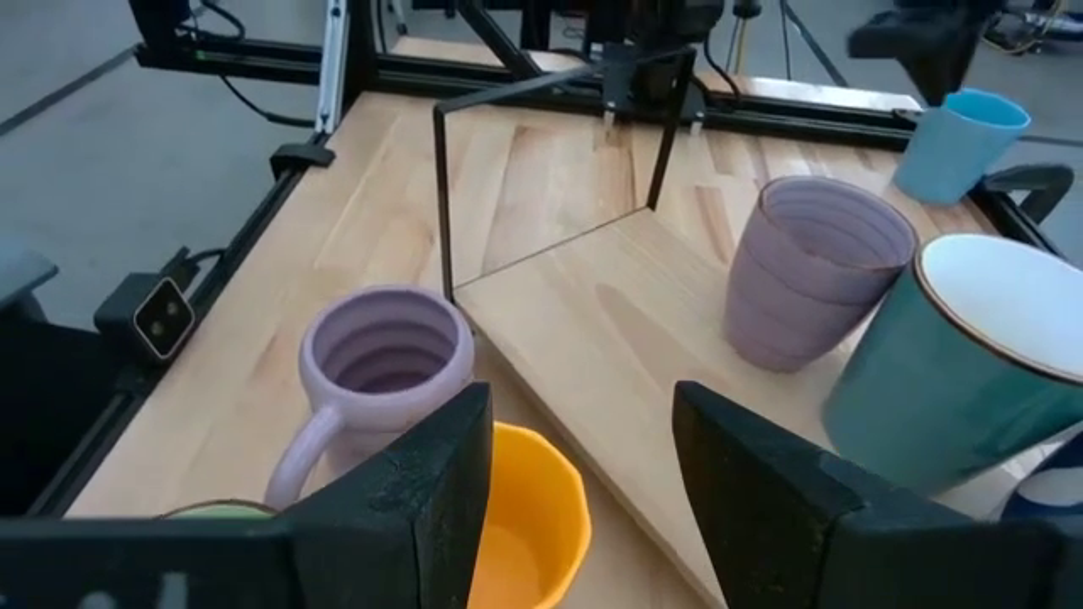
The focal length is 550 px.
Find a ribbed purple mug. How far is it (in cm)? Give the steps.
Pixel: (796, 305)
Edge pixels: (772, 369), (854, 186)
Size in pixels = √((854 - 772)² + (369 - 186)²) = 201 px
Actual size ≈ 12.1 cm
Depth = focal length × actual size / size in pixels = 550 × 12.1 / 201 = 33.1 cm
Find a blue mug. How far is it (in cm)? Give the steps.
Pixel: (968, 129)
Edge pixels: (922, 113), (986, 171)
Size in pixels = √((986 - 922)² + (171 - 113)²) = 86 px
Actual size ≈ 9.3 cm
Depth = focal length × actual size / size in pixels = 550 × 9.3 / 86 = 59.5 cm
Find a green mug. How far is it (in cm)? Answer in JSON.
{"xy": [956, 389], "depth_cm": 24.7}
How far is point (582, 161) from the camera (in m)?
0.612
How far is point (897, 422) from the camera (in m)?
0.279
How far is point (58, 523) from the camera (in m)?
0.034
